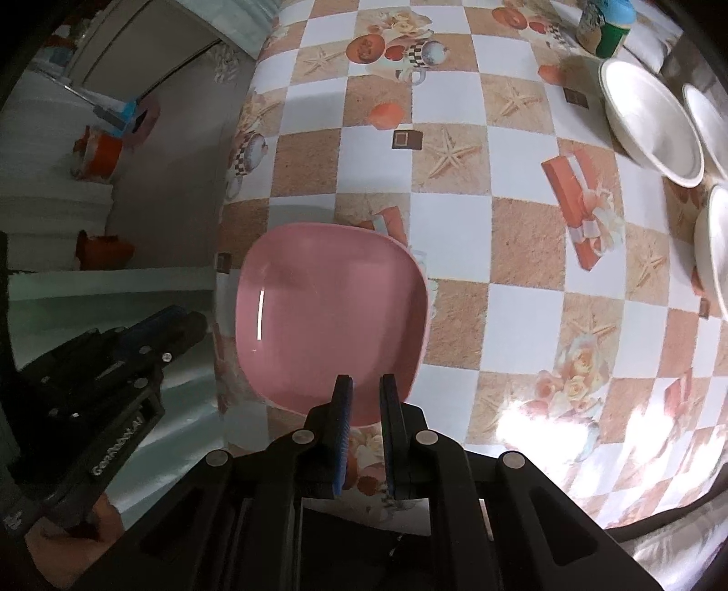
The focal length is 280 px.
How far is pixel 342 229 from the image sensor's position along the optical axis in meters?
0.179

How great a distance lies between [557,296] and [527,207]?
0.068 metres

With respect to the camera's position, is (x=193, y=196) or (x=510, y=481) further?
(x=193, y=196)

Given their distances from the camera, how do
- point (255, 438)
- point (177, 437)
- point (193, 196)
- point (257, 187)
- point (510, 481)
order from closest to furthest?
1. point (510, 481)
2. point (257, 187)
3. point (255, 438)
4. point (177, 437)
5. point (193, 196)

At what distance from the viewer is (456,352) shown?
19.7 centimetres

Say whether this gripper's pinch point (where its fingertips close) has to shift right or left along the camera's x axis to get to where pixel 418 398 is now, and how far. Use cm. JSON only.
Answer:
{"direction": "right", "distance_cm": 3.9}

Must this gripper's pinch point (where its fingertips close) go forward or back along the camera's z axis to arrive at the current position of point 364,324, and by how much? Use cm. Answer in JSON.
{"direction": "forward", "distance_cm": 7.5}

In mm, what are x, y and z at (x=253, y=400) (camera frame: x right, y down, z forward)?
(-112, 89, 251)

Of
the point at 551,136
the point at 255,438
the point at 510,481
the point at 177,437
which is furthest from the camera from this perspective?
the point at 177,437

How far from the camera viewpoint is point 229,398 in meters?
0.259

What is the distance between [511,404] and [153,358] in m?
0.234

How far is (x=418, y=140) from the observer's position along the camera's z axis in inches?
7.45

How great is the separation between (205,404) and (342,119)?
0.810 m

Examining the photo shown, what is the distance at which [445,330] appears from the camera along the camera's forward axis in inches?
7.81

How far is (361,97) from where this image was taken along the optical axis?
197mm

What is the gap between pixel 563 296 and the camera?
17.0 cm

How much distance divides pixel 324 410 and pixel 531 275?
6.62 inches

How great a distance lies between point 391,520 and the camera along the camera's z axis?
224 millimetres

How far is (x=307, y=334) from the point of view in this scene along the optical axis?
216 mm

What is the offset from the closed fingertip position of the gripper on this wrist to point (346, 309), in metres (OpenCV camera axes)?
(-0.016, -0.038, 0.077)

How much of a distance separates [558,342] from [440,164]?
0.528 feet

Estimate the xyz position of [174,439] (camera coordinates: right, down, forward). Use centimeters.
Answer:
(-52.9, 35.3, 57.7)

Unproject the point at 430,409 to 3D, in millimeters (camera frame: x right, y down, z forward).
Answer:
(50, 78, 207)

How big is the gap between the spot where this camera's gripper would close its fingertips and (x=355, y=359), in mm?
81

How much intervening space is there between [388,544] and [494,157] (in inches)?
14.33

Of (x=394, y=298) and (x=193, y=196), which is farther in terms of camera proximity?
(x=193, y=196)
